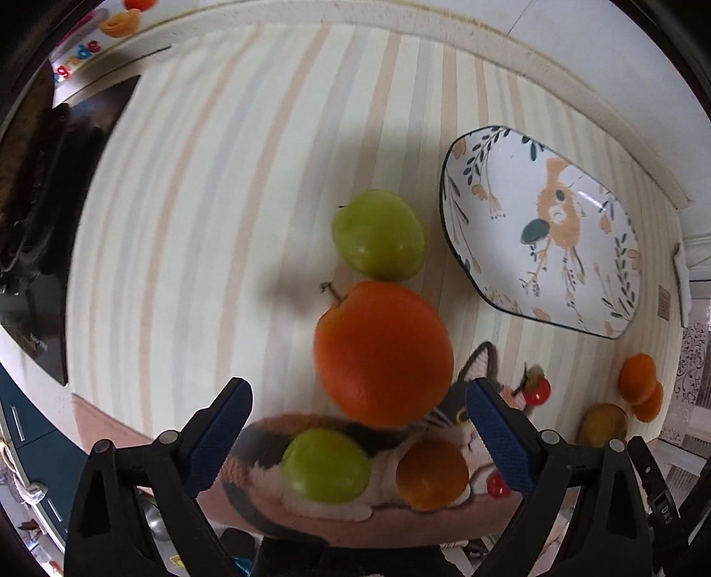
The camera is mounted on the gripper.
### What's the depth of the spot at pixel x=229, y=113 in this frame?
15.4 centimeters, roughly.

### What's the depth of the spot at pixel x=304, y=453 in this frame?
14.1 centimeters, roughly.

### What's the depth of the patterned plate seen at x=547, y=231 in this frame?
17.2 centimeters, roughly.

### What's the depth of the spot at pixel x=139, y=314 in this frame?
14.8 centimeters, roughly.

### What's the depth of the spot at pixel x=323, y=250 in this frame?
16.3 centimeters, roughly.

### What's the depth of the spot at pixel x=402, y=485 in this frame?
15.0 centimeters, roughly.

